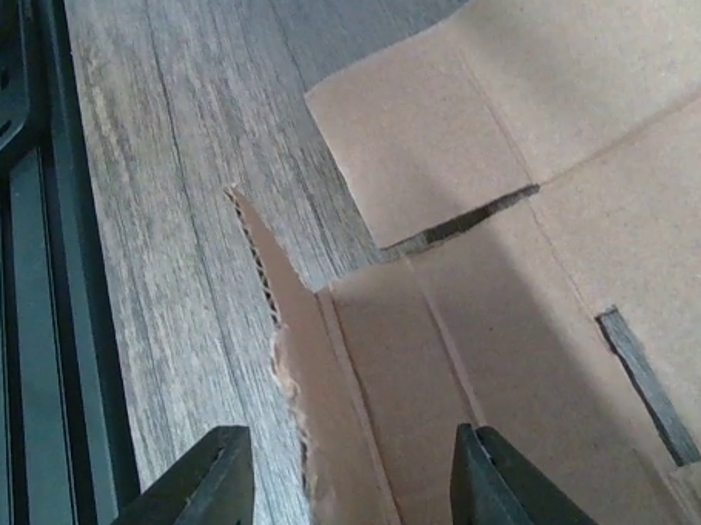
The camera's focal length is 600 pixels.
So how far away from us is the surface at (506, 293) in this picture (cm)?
Roughly 13.0 centimetres
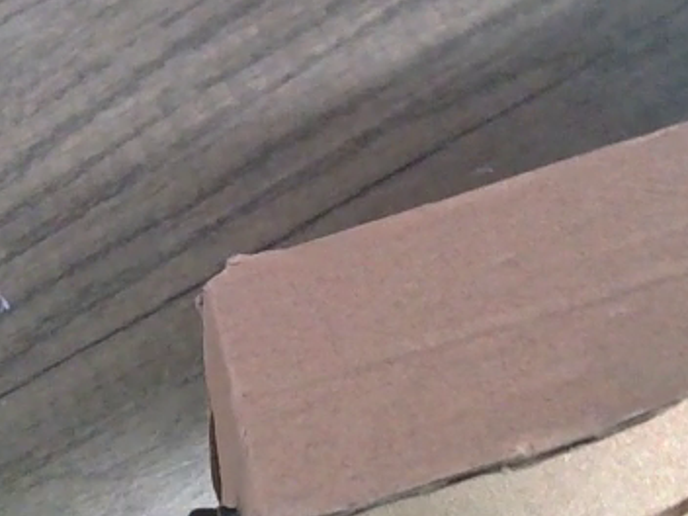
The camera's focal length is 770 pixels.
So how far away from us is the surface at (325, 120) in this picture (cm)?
Roughly 20.6 centimetres
